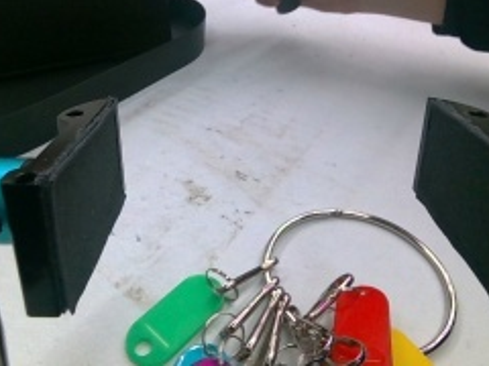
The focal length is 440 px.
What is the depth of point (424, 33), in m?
0.477
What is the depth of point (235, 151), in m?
0.286
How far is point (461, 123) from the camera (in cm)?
9.1
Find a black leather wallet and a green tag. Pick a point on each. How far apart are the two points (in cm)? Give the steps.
Black leather wallet: pixel (27, 7), depth: about 34.1 cm
Green tag: pixel (161, 330), depth: about 18.0 cm
Gap across the image: about 21.7 cm
Depth gap = 34.1 - 18.0 = 16.1 cm
Straight-line distance = sqrt(gap across the image^2 + depth gap^2) = sqrt(21.7^2 + 16.1^2) = 27.0 cm
